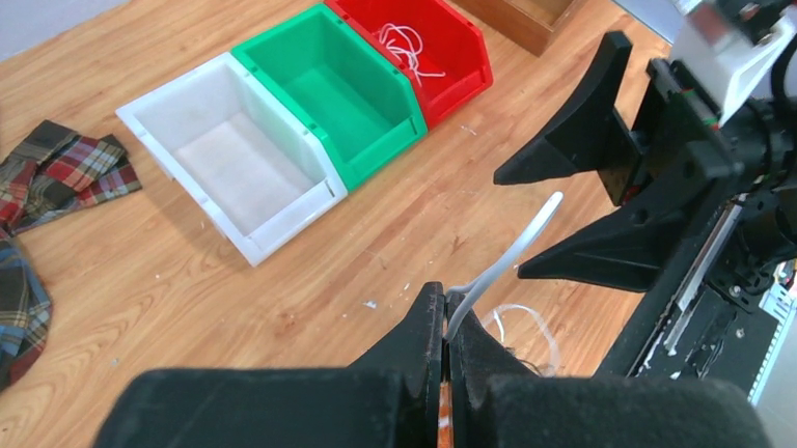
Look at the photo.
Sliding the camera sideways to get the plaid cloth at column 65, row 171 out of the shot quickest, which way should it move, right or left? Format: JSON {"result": "right"}
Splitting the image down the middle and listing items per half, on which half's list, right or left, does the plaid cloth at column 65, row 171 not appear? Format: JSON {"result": "right"}
